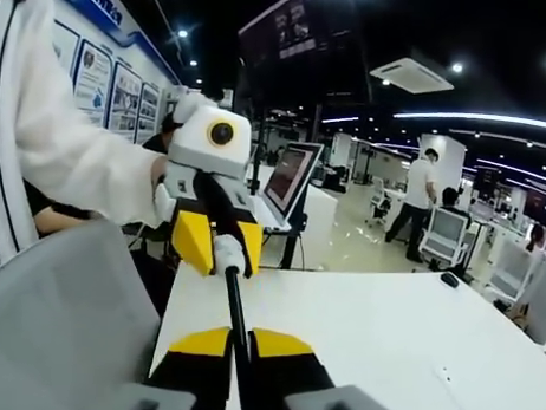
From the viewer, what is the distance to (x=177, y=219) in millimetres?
165

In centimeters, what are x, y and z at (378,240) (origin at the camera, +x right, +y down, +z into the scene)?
(174.3, 55.3, 380.3)

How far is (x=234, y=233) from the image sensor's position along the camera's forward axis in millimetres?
185

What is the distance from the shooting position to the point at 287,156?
2.893ft

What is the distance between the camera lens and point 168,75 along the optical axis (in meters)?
3.78

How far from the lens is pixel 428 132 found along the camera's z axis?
17.208ft

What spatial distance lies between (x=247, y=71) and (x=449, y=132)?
6.10 meters

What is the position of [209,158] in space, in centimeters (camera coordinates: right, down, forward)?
(-6.1, -4.5, 23.5)

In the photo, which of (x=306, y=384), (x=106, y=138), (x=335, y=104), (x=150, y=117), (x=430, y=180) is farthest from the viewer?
(x=150, y=117)

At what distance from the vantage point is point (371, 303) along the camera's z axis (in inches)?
25.25

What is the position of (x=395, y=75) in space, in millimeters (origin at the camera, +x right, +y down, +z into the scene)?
(1712, -1772, 2781)

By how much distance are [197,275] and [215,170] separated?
469mm

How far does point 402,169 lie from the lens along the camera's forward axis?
17.330 ft

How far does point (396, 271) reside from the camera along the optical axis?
108.09 inches

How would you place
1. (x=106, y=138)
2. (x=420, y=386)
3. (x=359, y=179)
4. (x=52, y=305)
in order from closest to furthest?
(x=52, y=305) < (x=106, y=138) < (x=420, y=386) < (x=359, y=179)

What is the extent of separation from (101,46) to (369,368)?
2753mm

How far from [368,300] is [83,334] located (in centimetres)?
68.6

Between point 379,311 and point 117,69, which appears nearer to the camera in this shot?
point 379,311

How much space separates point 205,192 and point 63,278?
0.744 ft

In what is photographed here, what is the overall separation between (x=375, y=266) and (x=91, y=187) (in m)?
3.02

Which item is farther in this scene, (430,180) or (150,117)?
(150,117)

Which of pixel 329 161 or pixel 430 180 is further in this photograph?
pixel 329 161

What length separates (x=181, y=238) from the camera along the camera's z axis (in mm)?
162
